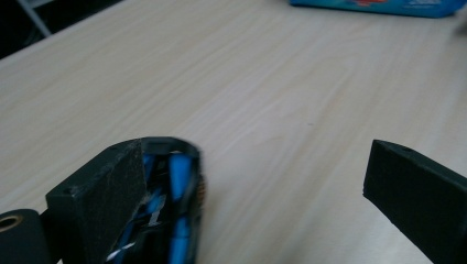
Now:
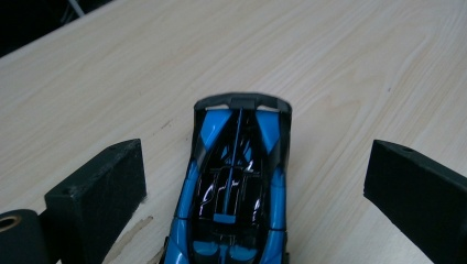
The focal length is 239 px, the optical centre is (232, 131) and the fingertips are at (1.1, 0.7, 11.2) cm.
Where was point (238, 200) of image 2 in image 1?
[131, 260]
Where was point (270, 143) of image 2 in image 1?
[179, 190]
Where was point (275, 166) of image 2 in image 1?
[180, 216]
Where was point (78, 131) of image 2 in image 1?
out of view
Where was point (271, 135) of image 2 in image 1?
[181, 182]
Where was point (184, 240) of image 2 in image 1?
out of view
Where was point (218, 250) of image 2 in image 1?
out of view
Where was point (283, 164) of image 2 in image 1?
[190, 213]
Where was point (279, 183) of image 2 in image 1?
[184, 233]
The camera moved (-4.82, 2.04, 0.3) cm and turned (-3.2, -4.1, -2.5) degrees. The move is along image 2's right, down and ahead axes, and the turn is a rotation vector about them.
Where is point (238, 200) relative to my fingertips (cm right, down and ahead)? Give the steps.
In image 1: (131, 260)
Lens distortion: small
With the camera's turn undone = (131, 260) rotated by (3.2, 4.1, 2.5) degrees = (148, 236)
Shift in x = 148 − 238 = -90 px
Pixels from centre = 148 − 232 = -84 px
Depth = (focal length × move right − pixels from centre × move ahead) ÷ shift = (239 × (-4.82) − (-84) × 0.3) ÷ (-90) = (-1151.98 − (-25.2)) ÷ (-90) = -1126.78 ÷ (-90) = 12.5 cm
Right of the camera = (x − centre x) × depth ÷ focal length = (238 − 232) × 12.5 ÷ 239 = 0.3 cm
Down from the camera = (y − centre y) × depth ÷ focal length = (200 − 131) × 12.5 ÷ 239 = 3.6 cm
From the fingertips = (right, down, depth) − fingertips = (0.3, 3.6, 12.5) − (1.1, 0.7, 11.2) = (-0.8, 2.9, 1.3) cm
Between the fingers? no
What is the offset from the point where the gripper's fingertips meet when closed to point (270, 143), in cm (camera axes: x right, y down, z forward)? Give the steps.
In image 1: (179, 190)
Lens distortion: small
With the camera's turn undone = (179, 190) rotated by (3.2, 4.1, 2.5) degrees = (195, 173)
Shift in x = 195 − 270 = -75 px
Pixels from centre = 195 − 232 = -37 px
Depth = (focal length × move right − pixels from centre × move ahead) ÷ shift = (239 × (-4.82) − (-37) × 0.3) ÷ (-75) = (-1151.98 − (-11.1)) ÷ (-75) = -1140.88 ÷ (-75) = 15.2 cm
Right of the camera = (x − centre x) × depth ÷ focal length = (270 − 232) × 15.2 ÷ 239 = 2.4 cm
Down from the camera = (y − centre y) × depth ÷ focal length = (143 − 131) × 15.2 ÷ 239 = 0.8 cm
From the fingertips = (right, down, depth) − fingertips = (2.4, 0.8, 15.2) − (1.1, 0.7, 11.2) = (1.3, 0.1, 4.0) cm
Between the fingers? no
